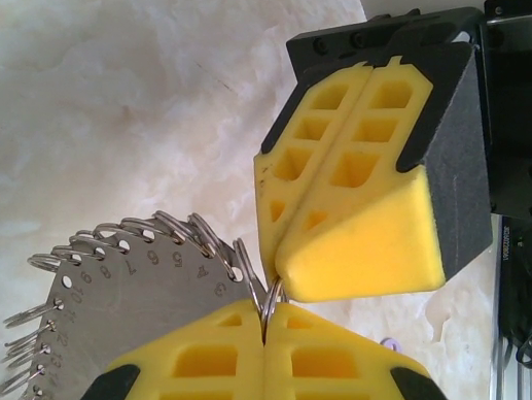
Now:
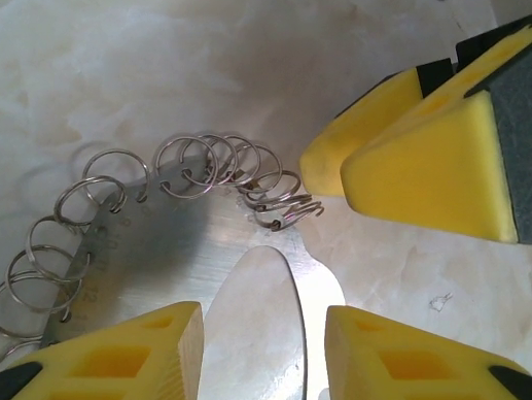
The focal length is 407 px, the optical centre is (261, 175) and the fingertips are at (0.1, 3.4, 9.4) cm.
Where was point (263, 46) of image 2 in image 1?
[49, 178]
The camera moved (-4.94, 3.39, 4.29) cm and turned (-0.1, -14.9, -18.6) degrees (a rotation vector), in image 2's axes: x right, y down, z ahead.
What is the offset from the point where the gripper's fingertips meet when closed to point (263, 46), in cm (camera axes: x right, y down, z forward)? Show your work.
Same point in image 1: (49, 178)
Lens distortion: small
With the camera's turn undone = (49, 178) rotated by (0.1, 14.9, 18.6) degrees = (177, 131)
Parallax in x = 177 − 263 = -86 px
Pixels from centre = 177 − 261 = -84 px
Depth = (focal length × move right − pixels from centre × move ahead) ÷ parallax = (407 × (-4.94) − (-84) × 4.29) ÷ (-86) = (-2010.58 − (-360.36)) ÷ (-86) = -1650.22 ÷ (-86) = 19.2 cm
Right of the camera = (x − centre x) × depth ÷ focal length = (263 − 261) × 19.2 ÷ 407 = 0.1 cm
Down from the camera = (y − centre y) × depth ÷ focal length = (46 − 175) × 19.2 ÷ 407 = -6.1 cm
Offset = (right, down, depth) − fingertips = (0.1, -6.1, 19.2) − (0.1, 3.4, 9.4) = (0.0, -9.5, 9.8) cm
Between the fingers? no
